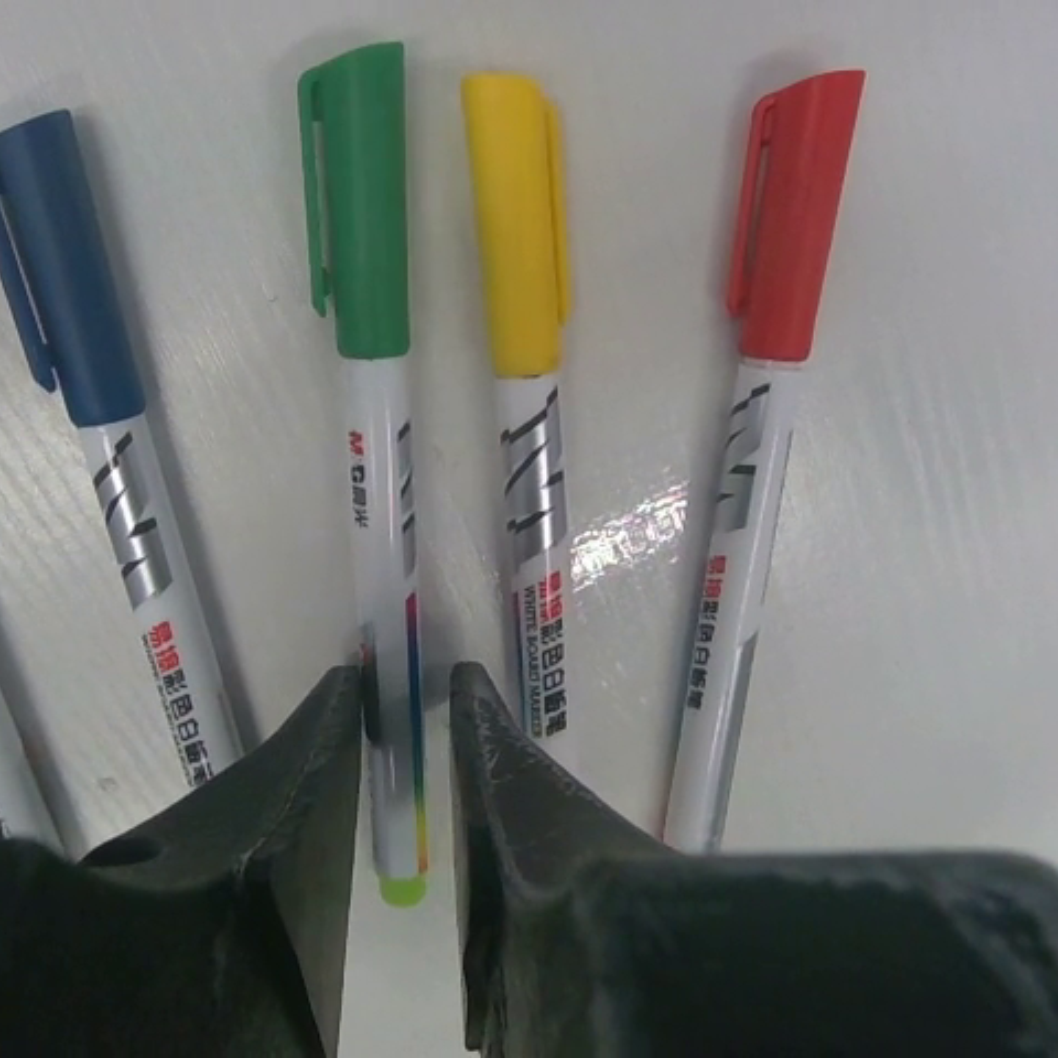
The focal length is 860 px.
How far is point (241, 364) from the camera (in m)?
0.13
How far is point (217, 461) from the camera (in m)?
0.14
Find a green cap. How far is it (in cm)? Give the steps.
Location: (351, 93)
Edges: (349, 50), (359, 359)
Apparent span = √((359 - 349)² + (359 - 50)²) = 309 px
Real span ≈ 4.0 cm
Depth = focal length × real span / apparent span = 860 × 4.0 / 309 = 11.1 cm
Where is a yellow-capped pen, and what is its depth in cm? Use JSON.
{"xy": [514, 122], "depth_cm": 11.7}
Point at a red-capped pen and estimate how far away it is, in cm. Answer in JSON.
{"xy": [803, 122], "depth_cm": 12.3}
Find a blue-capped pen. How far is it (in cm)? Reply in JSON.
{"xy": [29, 181], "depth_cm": 11.0}
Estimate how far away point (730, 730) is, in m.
0.15
